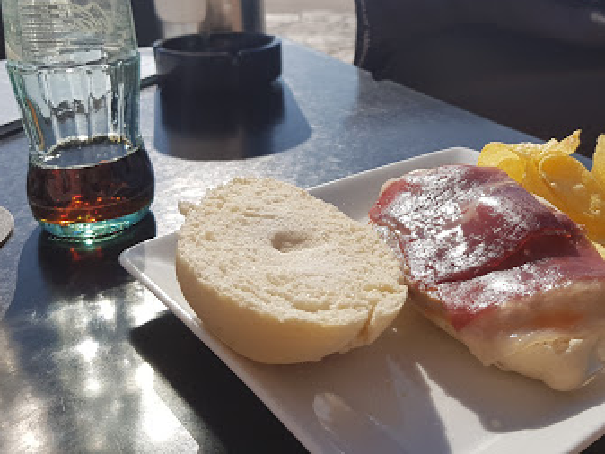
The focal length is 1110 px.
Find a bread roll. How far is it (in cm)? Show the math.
Position in the image: (284, 273)
Endpoints: (180, 234), (395, 314)
Size in pixels = sqrt((395 - 180)^2 + (314 - 234)^2) = 229 px
Real size ≈ 8.2 cm
Distance = focal length * real size / size in pixels = 1110 * 8.2 / 229 = 39.7 cm
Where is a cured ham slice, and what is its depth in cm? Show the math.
Position in the image: (501, 270)
Endpoints: (386, 183), (591, 338)
Size in pixels = sqrt((591 - 386)^2 + (338 - 183)^2) = 257 px
Real size ≈ 9.3 cm
Distance = focal length * real size / size in pixels = 1110 * 9.3 / 257 = 40.2 cm
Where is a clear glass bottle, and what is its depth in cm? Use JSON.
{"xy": [70, 40], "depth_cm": 50.1}
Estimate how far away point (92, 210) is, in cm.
47.4
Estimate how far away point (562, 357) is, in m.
0.371
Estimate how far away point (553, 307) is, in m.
0.378
